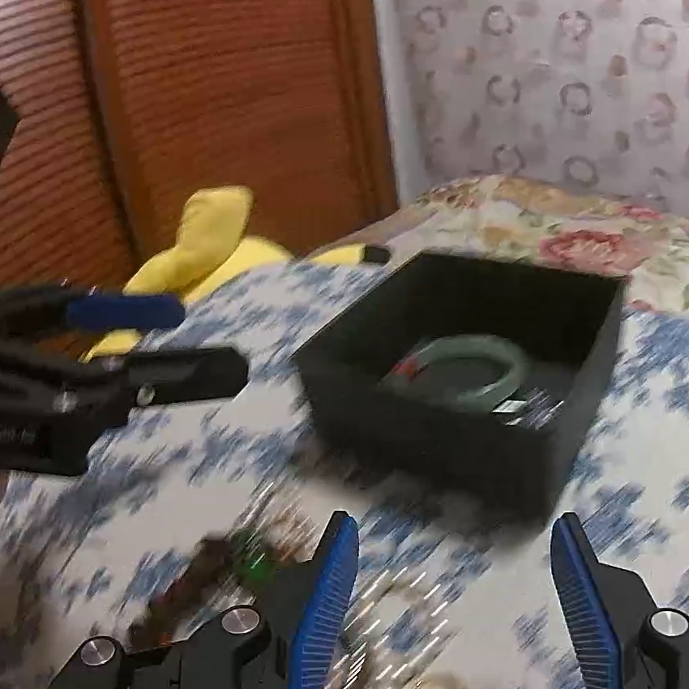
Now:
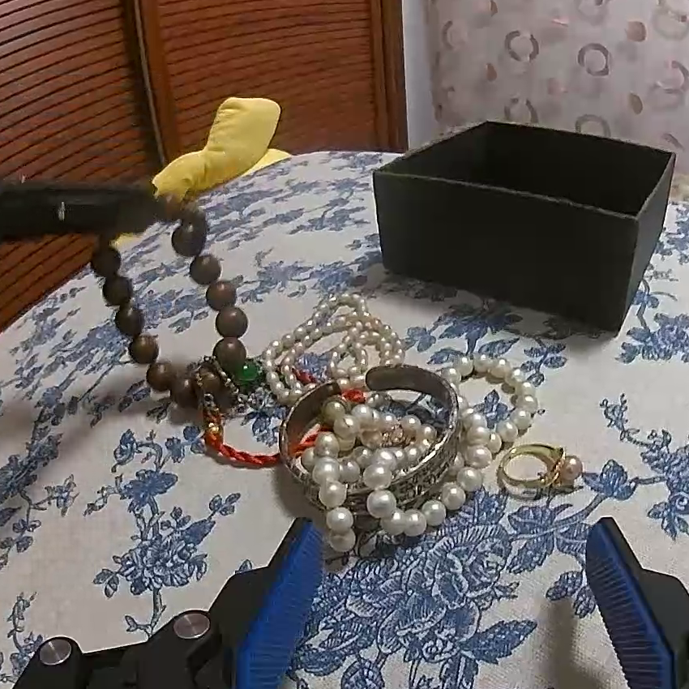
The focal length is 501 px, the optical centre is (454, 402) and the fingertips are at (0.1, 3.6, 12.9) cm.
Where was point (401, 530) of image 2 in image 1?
out of view
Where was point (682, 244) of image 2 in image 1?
[641, 374]
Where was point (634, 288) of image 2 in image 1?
[568, 464]
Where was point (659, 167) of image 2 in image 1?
[605, 302]
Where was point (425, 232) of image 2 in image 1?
[347, 418]
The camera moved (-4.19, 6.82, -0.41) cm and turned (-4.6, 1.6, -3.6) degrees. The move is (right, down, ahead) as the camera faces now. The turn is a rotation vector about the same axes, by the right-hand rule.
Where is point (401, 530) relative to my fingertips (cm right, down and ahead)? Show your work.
Match in image 1: out of view, so can't triangulate
Depth by eye ≈ 13.6 cm
Right of the camera = (x − centre x) × depth / focal length = (401 − 454) × 13.6 / 501 = -1.4 cm
Down from the camera = (y − centre y) × depth / focal length = (530 − 402) × 13.6 / 501 = 3.5 cm
Offset = (right, down, depth) − fingertips = (-1.4, 3.5, 13.6) − (0.1, 3.6, 12.9) = (-1.5, -0.1, 0.7) cm
Between the fingers? maybe
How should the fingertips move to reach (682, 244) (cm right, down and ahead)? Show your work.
Match in image 1: (641, 374)
Lens distortion: too large to triangulate
Depth by eye ≈ 28.2 cm
Right of the camera ≈ 14.5 cm
Down from the camera ≈ -10.0 cm
Offset = (right, down, depth) − fingertips = (14.5, -10.0, 28.2) − (0.1, 3.6, 12.9) = (14.4, -13.6, 15.3) cm
Between the fingers? no
